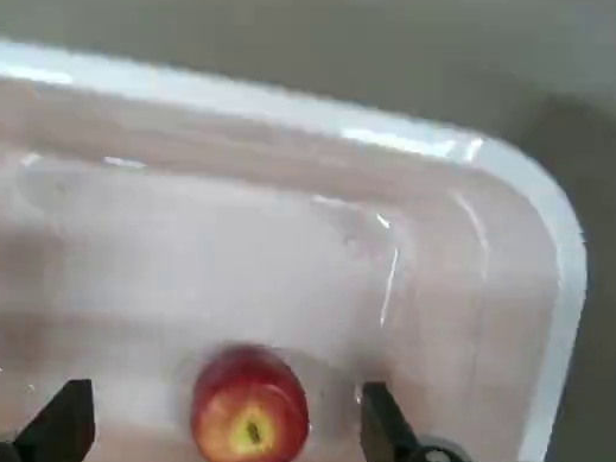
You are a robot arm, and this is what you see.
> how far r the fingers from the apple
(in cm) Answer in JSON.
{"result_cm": 11.9}
